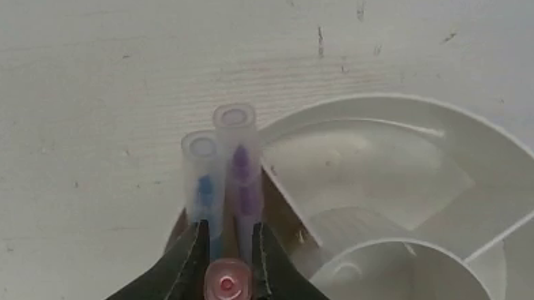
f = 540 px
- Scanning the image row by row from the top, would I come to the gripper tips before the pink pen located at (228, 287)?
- Yes.
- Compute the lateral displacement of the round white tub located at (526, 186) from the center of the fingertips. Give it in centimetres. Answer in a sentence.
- My estimate is 10.1 cm right.
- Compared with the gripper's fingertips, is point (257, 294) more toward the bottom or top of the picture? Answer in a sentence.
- Point (257, 294) is closer to the bottom edge than the gripper's fingertips.
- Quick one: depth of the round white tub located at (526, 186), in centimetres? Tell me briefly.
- Depth: 18.5 cm.
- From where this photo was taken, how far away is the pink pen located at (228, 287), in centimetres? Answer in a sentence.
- The depth is 13.7 cm.
